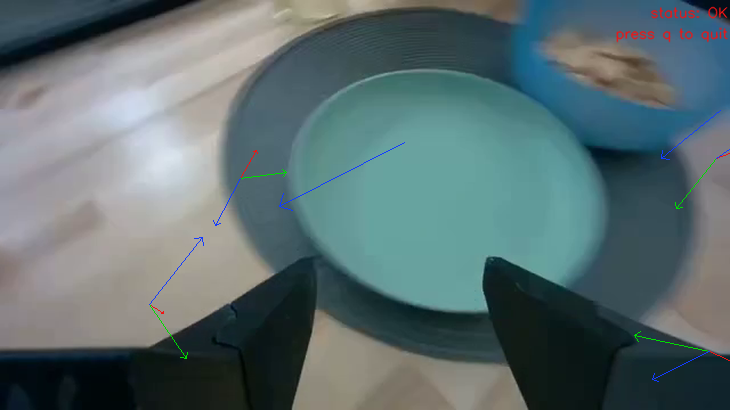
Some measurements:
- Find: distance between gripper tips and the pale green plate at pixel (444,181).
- 166 mm
